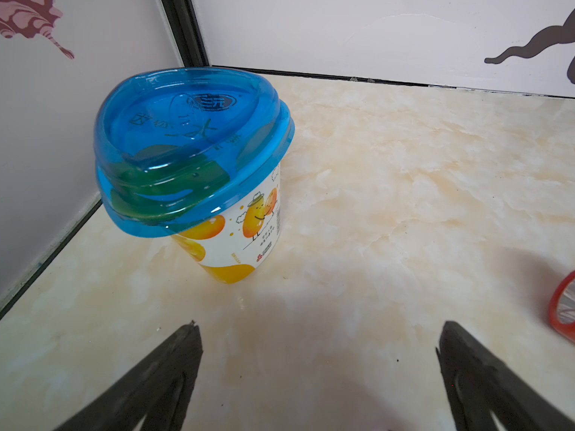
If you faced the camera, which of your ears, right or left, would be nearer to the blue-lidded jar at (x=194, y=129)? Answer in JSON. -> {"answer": "right"}
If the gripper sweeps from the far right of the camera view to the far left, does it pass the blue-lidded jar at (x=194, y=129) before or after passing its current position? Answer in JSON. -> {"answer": "after"}
